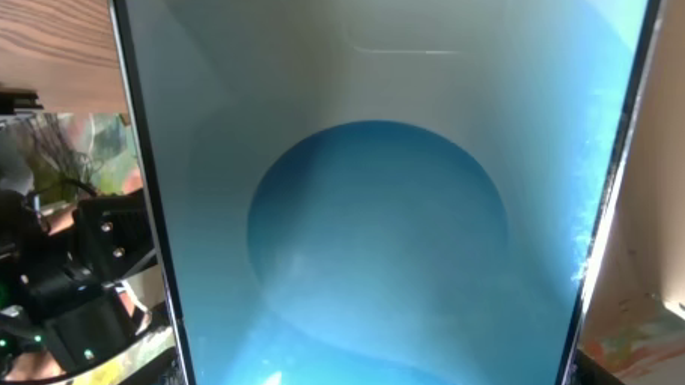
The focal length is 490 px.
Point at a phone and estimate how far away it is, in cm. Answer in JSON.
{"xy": [383, 74], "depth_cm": 6.6}
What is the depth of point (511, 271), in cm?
7.8
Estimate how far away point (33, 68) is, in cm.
48.1
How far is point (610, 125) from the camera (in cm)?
6.8
